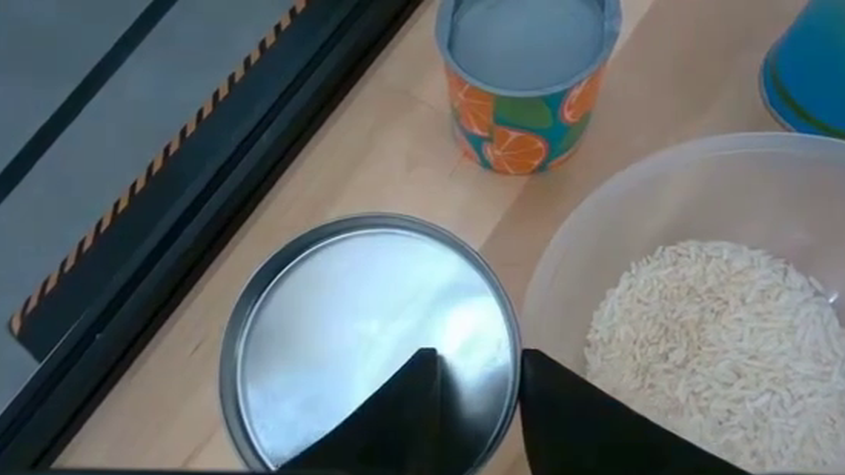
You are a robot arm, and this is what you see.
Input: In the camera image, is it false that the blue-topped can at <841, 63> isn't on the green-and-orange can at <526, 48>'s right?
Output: yes
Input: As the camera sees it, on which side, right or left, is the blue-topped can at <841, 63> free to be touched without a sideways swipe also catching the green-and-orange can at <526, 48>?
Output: right
